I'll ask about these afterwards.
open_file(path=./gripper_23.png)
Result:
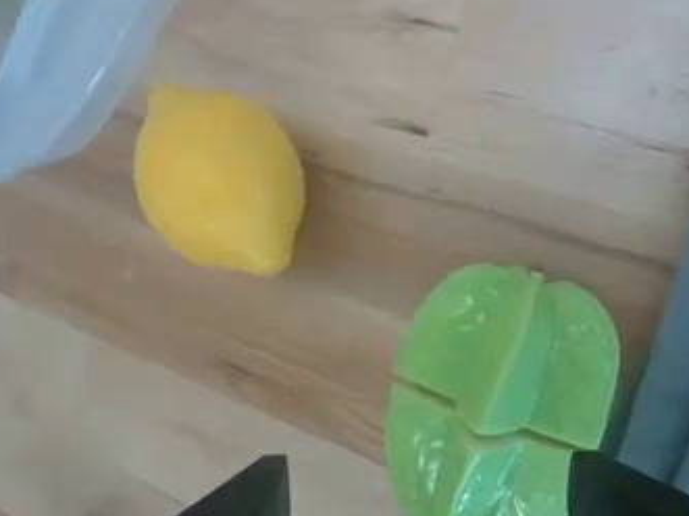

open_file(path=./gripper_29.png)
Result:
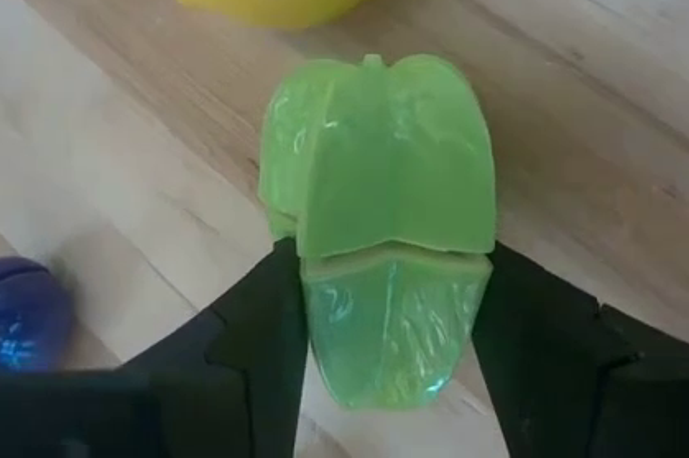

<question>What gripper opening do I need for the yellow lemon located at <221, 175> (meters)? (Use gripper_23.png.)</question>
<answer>Best guess: 0.048 m.</answer>
